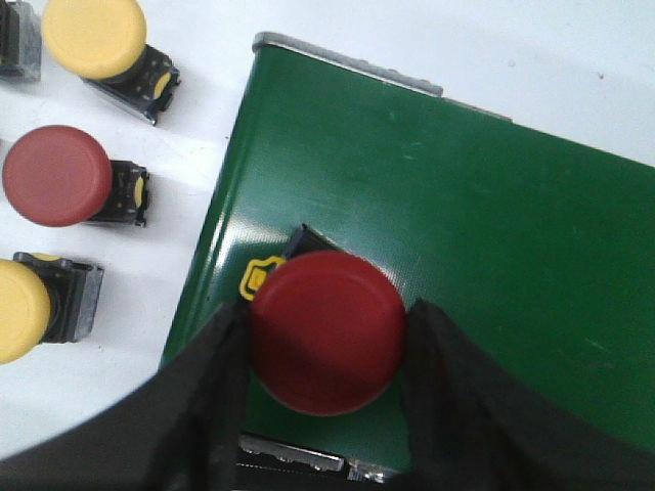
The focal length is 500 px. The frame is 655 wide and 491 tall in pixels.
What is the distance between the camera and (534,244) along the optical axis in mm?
212

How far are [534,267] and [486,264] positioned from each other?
2.1 cm

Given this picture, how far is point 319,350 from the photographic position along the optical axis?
0.121 m

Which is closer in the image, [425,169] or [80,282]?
[425,169]

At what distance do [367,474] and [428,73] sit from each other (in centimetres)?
20.8

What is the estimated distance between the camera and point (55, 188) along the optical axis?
189 millimetres

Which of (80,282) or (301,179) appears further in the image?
(80,282)

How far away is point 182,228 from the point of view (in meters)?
0.265

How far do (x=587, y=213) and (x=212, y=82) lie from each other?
19.5 cm

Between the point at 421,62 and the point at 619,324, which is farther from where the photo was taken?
the point at 421,62

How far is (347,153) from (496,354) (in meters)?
0.103

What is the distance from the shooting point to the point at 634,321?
0.703 ft

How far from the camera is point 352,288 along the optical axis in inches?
4.72

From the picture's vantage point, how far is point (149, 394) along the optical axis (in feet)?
0.257

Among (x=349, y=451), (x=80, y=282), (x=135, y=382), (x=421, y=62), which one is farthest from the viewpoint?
(x=421, y=62)

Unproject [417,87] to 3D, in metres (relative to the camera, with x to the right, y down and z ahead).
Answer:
(0.037, -0.057, 0.210)

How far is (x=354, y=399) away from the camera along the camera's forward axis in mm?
123

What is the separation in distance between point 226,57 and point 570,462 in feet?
0.844

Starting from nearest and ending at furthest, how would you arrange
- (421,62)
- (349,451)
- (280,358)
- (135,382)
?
1. (280,358)
2. (349,451)
3. (135,382)
4. (421,62)

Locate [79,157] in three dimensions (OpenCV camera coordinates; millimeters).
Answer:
(-93, -25, 190)

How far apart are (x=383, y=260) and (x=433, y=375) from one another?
0.346 feet

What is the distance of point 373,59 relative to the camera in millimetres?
284

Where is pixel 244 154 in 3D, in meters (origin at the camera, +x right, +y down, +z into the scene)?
(-0.034, -0.027, 0.202)
